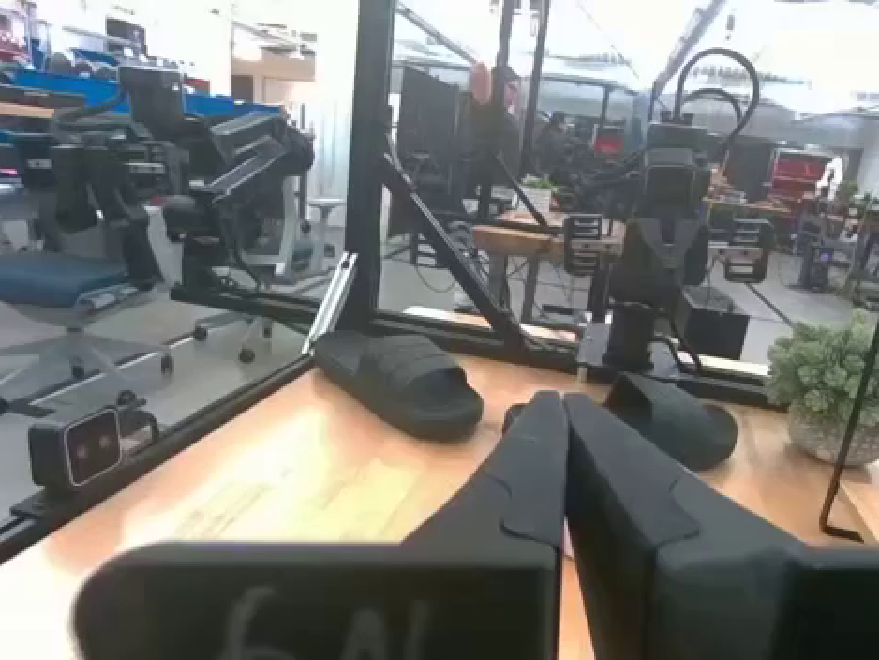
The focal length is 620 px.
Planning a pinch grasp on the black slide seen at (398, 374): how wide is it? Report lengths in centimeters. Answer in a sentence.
A grasp on the black slide seen at (398, 374) requires a jaw opening of about 9.0 centimetres.
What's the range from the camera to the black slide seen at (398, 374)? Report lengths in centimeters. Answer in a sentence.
Seen from the camera, the black slide seen at (398, 374) lies at a depth of 57.7 centimetres.
